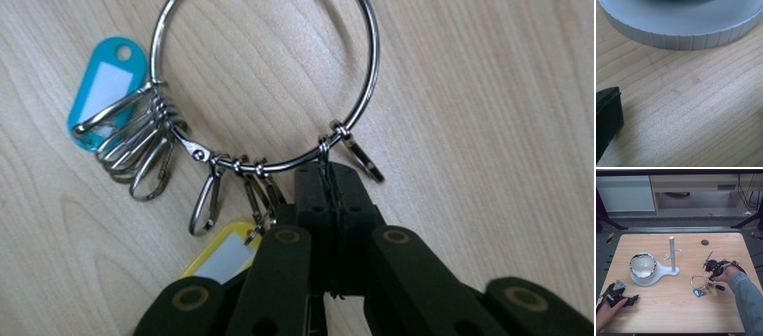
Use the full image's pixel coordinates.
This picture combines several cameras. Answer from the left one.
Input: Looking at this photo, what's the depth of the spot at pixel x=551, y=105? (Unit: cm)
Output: Looks like 12.9cm.
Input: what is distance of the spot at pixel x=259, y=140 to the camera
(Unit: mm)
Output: Roughly 128mm.
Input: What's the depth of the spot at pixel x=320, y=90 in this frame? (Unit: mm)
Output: I'd say 126mm.
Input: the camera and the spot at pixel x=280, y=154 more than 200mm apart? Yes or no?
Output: No.
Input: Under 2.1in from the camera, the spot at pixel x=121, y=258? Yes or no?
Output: No.
